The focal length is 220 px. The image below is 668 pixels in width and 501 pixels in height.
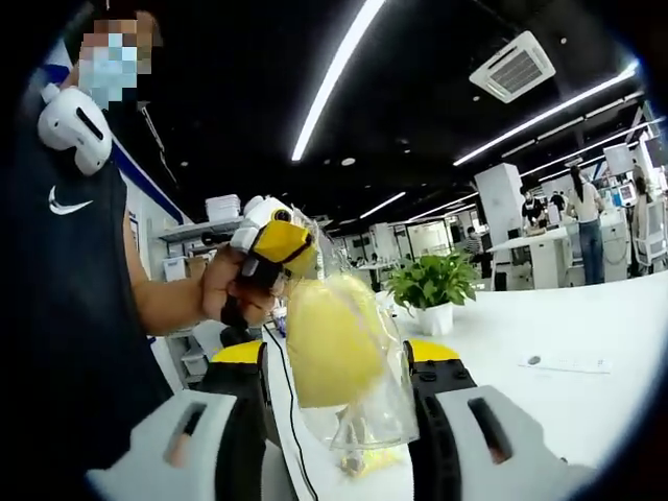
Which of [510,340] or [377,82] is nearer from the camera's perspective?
[510,340]

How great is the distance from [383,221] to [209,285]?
6.156m

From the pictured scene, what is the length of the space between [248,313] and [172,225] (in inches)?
133.91

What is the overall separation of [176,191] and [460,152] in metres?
5.174

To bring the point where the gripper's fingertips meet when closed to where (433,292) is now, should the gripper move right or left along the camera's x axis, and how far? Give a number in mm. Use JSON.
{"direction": "right", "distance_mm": 341}

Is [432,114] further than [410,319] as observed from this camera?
Yes

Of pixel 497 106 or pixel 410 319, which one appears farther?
pixel 497 106

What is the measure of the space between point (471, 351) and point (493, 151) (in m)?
5.125

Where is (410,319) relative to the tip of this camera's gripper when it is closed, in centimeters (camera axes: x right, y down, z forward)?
(36.7, 31.4, 89.2)

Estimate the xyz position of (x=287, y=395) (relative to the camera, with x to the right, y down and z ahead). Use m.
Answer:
(-0.150, 0.466, 0.563)

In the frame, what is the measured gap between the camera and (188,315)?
265 mm

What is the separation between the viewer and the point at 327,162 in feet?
11.543

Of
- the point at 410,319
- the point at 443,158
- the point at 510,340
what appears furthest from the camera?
the point at 443,158

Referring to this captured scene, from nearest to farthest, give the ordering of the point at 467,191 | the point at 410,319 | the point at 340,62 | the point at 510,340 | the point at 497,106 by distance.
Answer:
the point at 510,340 < the point at 410,319 < the point at 340,62 < the point at 497,106 < the point at 467,191

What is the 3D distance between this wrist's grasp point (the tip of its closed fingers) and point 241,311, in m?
0.155

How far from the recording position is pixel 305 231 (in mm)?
135

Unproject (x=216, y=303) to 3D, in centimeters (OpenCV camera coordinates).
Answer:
(-14.5, 6.9, 23.4)

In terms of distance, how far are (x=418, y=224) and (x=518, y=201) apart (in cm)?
293.2

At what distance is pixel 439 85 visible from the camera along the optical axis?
6.014 ft

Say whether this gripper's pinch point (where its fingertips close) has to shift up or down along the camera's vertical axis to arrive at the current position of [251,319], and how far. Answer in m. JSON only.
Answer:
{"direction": "down", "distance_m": 0.027}

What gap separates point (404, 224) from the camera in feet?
19.652

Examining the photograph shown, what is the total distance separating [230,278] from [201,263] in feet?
7.596

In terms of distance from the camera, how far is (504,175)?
404.9 centimetres

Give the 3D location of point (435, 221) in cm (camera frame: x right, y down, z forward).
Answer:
(278.0, -68.7, 563.3)

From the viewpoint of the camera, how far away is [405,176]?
4528 millimetres

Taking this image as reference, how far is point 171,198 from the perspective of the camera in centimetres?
261.1

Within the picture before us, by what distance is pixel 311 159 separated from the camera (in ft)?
10.871
